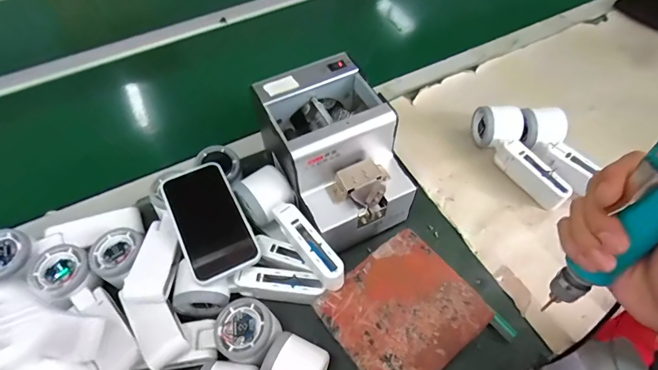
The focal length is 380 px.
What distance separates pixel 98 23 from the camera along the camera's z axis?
895 millimetres

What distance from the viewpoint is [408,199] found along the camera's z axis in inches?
18.16

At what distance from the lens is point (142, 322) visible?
0.383 meters

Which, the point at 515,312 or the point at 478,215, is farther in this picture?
the point at 478,215

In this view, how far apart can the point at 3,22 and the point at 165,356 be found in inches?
34.89

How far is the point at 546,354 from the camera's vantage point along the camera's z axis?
1.328ft

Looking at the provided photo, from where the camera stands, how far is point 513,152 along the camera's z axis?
0.503m

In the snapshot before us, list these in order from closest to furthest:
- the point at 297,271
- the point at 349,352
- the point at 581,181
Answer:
the point at 349,352 < the point at 297,271 < the point at 581,181

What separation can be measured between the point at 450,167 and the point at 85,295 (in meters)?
0.482

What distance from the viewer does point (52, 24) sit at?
86.5 centimetres

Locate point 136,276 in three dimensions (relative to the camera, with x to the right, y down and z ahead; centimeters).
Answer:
(-20.2, 9.6, 39.8)

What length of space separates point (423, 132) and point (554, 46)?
33.2 cm

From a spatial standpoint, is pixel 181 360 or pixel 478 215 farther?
pixel 478 215

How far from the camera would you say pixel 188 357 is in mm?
383

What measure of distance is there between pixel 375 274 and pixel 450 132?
28.5 centimetres

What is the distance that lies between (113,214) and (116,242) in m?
0.060

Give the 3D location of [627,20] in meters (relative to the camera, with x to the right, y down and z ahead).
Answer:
(0.579, -0.319, 0.736)

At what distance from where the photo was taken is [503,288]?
0.446 metres

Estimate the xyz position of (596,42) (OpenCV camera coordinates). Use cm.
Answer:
(49.1, -26.1, 69.5)

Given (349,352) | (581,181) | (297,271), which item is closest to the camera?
(349,352)

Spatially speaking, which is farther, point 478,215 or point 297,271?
point 478,215

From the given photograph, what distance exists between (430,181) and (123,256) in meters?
0.394

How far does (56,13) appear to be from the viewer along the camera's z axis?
33.63 inches
